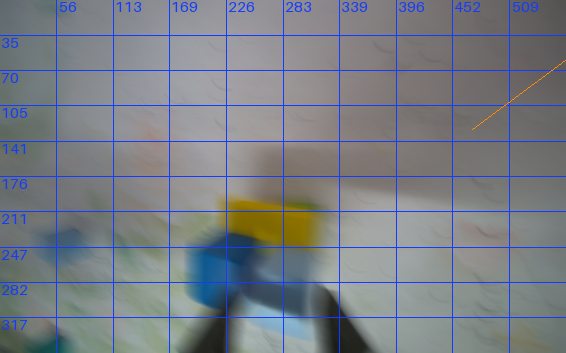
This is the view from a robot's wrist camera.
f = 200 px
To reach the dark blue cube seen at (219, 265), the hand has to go left.
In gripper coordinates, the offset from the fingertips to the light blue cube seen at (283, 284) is 0.4 centimeters right, 0.8 centimeters up and 0.2 centimeters forward.
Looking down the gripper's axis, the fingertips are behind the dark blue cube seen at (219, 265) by 1.4 centimeters.
